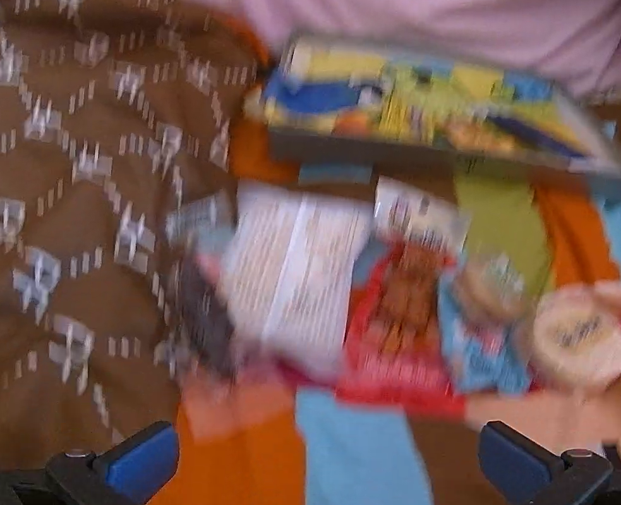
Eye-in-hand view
- est. distance the red packet at (397, 332) to the blue packet at (482, 332): 5.8 cm
- est. distance the white packet at (299, 275) to the cartoon-print bedsheet at (362, 478): 12.5 cm
- est. distance the round lidded cup at (580, 339) to the flat colourful box at (425, 111): 27.2 cm
- est. distance pixel (114, 381) to pixel (66, 267): 8.1 cm
- est. distance pixel (148, 305) to pixel (211, 480): 11.3 cm
- est. distance pixel (53, 145) to pixel (33, 73): 8.4 cm
- nearer of the flat colourful box at (425, 111) and the blue packet at (482, 332): the blue packet
